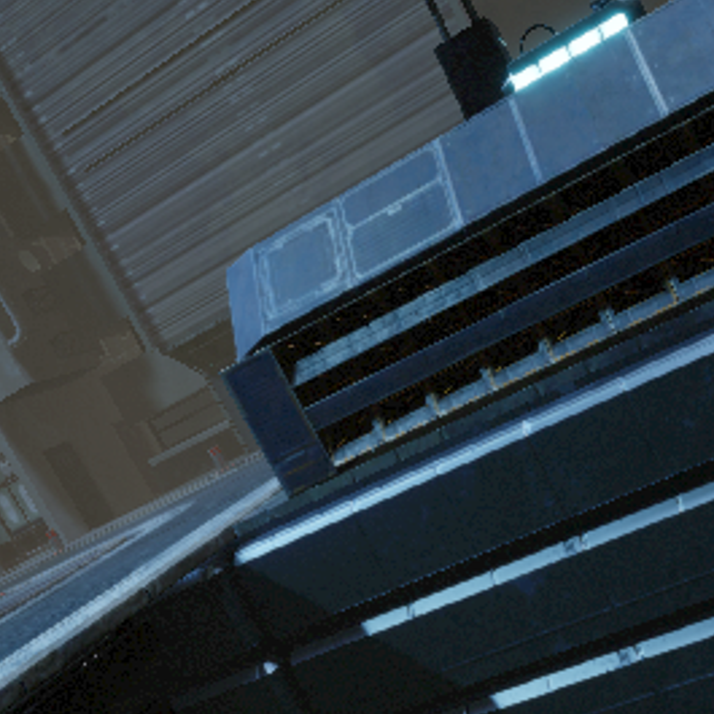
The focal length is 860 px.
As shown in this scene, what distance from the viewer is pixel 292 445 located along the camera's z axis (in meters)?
7.14

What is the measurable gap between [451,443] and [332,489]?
1098 millimetres

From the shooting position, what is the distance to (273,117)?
18.2 m

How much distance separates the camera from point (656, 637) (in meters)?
5.96

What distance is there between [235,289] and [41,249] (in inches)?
903

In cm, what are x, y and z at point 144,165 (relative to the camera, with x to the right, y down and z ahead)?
(-419, -382, 1940)

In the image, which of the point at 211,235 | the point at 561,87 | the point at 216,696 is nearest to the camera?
the point at 561,87

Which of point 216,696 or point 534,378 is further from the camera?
point 216,696

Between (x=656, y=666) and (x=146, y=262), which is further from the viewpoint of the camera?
(x=146, y=262)

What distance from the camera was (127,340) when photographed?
3013 centimetres

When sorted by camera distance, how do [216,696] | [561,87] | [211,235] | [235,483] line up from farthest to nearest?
[211,235], [235,483], [216,696], [561,87]

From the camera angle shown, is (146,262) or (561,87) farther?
(146,262)

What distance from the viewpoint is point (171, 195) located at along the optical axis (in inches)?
760

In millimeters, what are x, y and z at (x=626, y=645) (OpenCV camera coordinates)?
(2044, 2186, 6090)

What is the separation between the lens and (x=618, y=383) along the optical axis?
5.74m

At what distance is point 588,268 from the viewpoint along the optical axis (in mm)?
6064

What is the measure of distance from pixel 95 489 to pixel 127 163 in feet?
34.0

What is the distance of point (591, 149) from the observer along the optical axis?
6043 mm

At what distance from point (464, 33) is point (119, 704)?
6.86 meters

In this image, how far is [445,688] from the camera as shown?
21.5 ft

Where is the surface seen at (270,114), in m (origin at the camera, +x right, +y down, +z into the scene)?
(-1.52, -4.67, 18.19)

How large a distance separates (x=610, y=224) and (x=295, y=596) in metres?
3.77

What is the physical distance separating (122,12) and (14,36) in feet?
8.35
